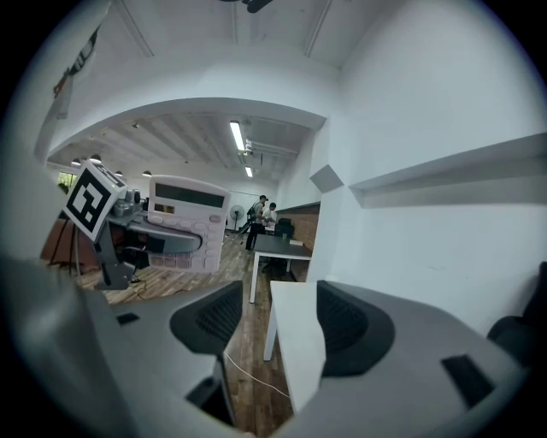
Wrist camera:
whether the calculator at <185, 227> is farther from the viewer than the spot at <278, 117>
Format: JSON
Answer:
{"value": false}
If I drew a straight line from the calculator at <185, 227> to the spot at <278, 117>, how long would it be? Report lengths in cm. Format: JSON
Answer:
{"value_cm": 141.2}
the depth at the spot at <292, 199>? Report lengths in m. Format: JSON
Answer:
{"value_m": 2.961}
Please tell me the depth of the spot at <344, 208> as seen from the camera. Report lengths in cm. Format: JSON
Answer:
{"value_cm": 91.1}
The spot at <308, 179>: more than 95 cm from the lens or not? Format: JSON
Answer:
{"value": true}
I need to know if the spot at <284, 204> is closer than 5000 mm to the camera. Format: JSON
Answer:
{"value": true}
